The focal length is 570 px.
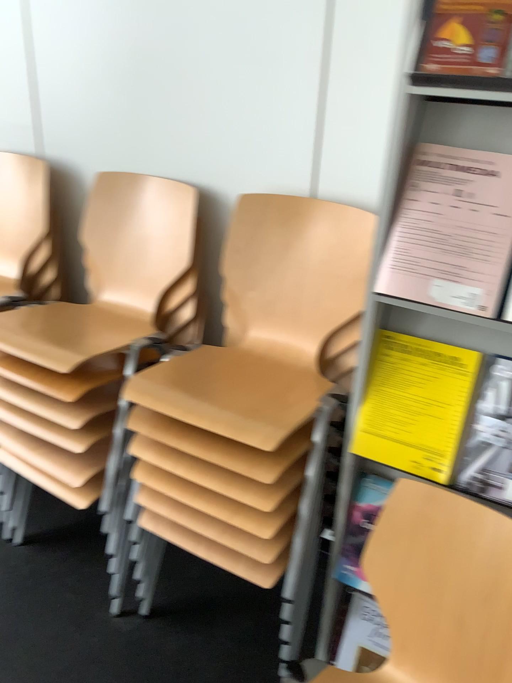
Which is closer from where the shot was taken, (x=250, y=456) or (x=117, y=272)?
(x=250, y=456)

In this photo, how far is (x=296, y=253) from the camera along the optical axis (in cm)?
151

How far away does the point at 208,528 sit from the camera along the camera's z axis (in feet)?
4.56

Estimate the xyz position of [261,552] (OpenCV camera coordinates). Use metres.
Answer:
(0.01, 0.51, 1.32)

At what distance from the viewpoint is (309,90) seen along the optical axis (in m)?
1.44

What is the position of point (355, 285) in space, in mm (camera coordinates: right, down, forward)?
(250, -122, 1425)

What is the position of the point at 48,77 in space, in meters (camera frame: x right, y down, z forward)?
(-0.66, -0.81, 1.80)

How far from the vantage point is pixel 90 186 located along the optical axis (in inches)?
74.6

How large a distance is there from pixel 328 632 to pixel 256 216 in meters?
1.18

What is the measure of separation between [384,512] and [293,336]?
1.84ft

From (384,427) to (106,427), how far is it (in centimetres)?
76

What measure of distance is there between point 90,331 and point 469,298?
105cm

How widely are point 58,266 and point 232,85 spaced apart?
0.90m

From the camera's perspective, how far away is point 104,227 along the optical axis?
182 centimetres

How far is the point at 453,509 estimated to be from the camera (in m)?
1.07

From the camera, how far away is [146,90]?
5.50 feet

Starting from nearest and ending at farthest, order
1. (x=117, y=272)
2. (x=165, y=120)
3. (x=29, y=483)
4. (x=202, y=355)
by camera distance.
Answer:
(x=202, y=355)
(x=165, y=120)
(x=117, y=272)
(x=29, y=483)

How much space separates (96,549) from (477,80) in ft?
5.96

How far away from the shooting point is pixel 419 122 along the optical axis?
105cm

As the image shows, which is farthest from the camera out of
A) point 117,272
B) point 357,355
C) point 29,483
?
point 29,483

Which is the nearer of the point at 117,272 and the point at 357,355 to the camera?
the point at 357,355

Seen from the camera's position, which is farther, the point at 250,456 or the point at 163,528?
the point at 163,528

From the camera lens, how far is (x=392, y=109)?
3.18 feet
